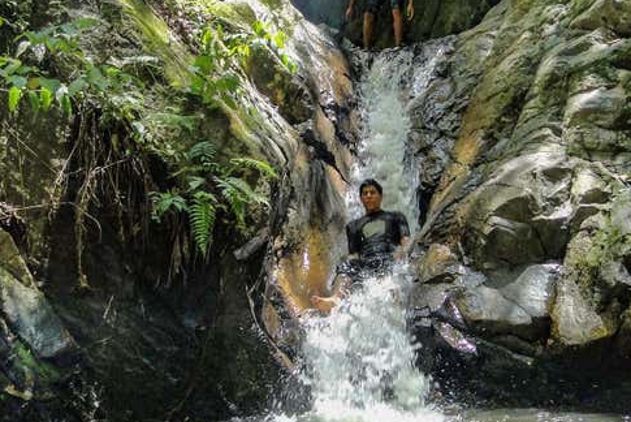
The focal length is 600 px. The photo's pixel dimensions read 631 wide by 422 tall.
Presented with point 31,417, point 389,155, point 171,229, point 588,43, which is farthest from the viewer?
point 389,155

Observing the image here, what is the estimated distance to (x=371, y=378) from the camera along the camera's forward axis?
5385 millimetres

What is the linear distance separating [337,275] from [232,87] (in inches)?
103

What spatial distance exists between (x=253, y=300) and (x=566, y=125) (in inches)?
149

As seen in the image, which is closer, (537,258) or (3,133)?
(3,133)

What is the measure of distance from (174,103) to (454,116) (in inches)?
185

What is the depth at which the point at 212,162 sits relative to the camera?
4.72m

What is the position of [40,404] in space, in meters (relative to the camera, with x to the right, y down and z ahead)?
(-1.80, 1.27, 3.89)

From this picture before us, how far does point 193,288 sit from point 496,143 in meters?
4.12

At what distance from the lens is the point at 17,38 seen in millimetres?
4328

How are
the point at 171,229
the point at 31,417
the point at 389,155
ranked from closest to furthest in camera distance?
the point at 31,417, the point at 171,229, the point at 389,155

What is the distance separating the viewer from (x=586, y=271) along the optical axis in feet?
17.0

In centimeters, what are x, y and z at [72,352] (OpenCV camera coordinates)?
(-168, 98, 412)

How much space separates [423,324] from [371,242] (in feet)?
5.02

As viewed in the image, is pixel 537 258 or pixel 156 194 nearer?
pixel 156 194

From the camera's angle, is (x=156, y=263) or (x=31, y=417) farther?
(x=156, y=263)

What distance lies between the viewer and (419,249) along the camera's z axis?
6.61 m

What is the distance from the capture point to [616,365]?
4.82 metres

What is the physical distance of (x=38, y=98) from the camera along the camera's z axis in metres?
3.89

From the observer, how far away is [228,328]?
15.6 ft

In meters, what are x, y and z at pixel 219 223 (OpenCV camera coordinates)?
(-0.76, 0.10, 4.70)

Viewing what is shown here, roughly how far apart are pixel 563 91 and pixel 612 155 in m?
1.14

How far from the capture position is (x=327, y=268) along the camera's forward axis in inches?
262
